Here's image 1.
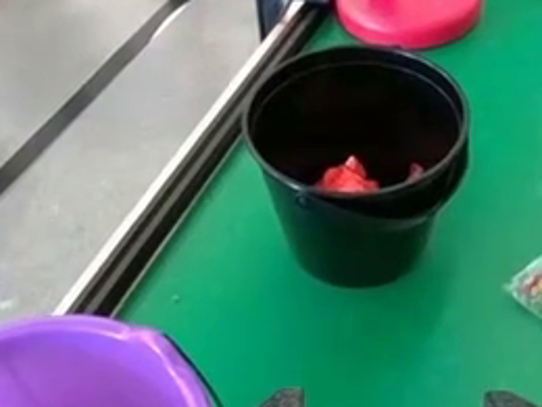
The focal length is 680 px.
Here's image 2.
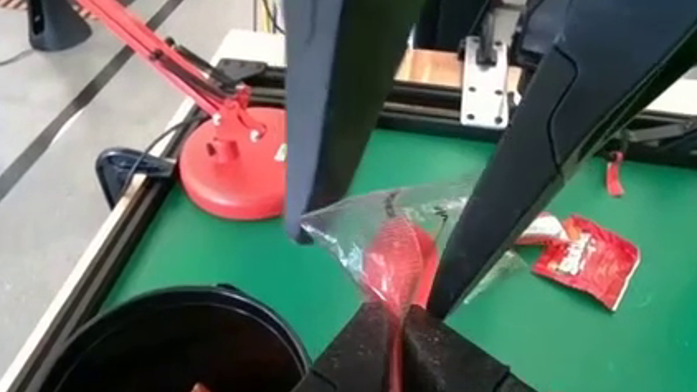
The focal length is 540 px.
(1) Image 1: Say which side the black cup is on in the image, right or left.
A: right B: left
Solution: A: right
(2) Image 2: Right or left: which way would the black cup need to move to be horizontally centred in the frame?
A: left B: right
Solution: B: right
